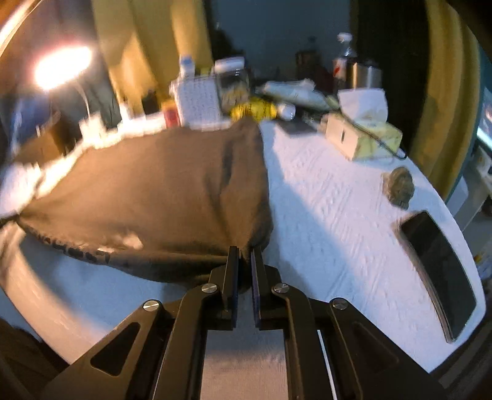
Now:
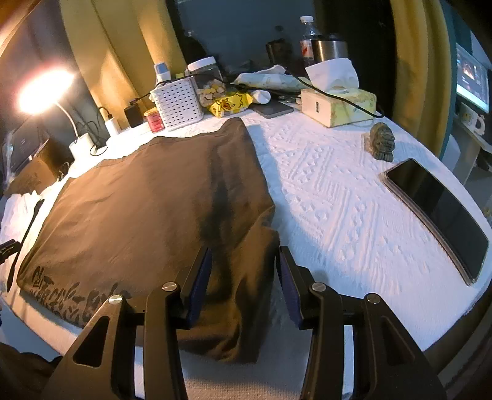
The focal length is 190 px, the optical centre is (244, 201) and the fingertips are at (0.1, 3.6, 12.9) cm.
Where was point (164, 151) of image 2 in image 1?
[176, 140]
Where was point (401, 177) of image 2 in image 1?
[412, 230]
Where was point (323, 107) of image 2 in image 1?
[349, 138]
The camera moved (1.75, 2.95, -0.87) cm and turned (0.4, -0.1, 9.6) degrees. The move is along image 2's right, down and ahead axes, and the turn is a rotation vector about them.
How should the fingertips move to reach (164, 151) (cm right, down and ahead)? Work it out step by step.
Match in image 1: (176, 140)
Lens distortion: too large to triangulate
Depth by eye ≈ 29.9 cm
Right of the camera ≈ -13.7 cm
Down from the camera ≈ -8.6 cm
From the fingertips = (right, down, depth) − fingertips = (-13.7, -8.6, 29.9) − (0.1, 3.6, 12.9) = (-13.8, -12.2, 17.0) cm
Between the fingers? no
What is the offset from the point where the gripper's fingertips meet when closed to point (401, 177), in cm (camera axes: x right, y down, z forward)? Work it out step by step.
Match in image 1: (412, 230)
Lens distortion: too large to triangulate
Depth by eye ≈ 15.8 cm
Right of the camera ≈ 17.6 cm
Down from the camera ≈ -2.6 cm
From the fingertips = (right, down, depth) − fingertips = (17.6, -2.6, 15.8) − (0.1, 3.6, 12.9) = (17.5, -6.2, 2.9) cm
Between the fingers? no
